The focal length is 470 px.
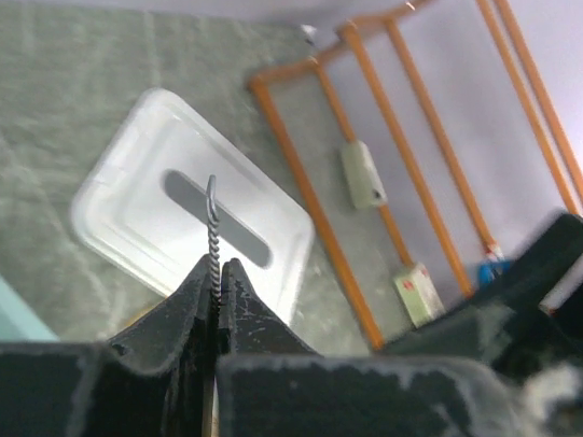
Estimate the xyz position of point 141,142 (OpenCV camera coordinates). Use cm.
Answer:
(-15.9, -8.1, 47.8)

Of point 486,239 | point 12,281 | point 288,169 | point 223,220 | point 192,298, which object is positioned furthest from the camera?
point 486,239

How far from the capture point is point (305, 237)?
2.078 ft

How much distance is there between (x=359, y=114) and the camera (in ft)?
2.539

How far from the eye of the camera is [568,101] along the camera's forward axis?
0.651 m

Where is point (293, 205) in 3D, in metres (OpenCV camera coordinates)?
(0.001, -0.018, 0.633)

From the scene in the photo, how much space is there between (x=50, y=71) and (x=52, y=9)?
75mm

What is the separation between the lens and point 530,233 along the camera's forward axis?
2.324 ft

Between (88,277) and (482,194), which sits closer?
(88,277)

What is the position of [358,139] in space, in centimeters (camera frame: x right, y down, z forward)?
(10.7, -13.1, 77.8)

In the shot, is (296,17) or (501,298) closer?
(501,298)

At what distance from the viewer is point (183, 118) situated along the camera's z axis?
0.530m

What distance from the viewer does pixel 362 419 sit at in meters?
0.033

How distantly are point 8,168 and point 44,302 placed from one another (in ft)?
0.404

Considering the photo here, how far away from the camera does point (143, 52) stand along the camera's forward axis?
52.8cm

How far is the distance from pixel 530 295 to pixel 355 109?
0.579 metres

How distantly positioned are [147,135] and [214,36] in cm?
22.1

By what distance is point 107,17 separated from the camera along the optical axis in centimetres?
50.3

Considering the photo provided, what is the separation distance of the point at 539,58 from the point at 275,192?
400mm

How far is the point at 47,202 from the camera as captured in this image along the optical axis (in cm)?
40.3

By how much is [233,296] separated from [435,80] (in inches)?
27.41

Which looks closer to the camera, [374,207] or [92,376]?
[92,376]

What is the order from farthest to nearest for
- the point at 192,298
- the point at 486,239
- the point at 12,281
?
the point at 486,239 → the point at 12,281 → the point at 192,298
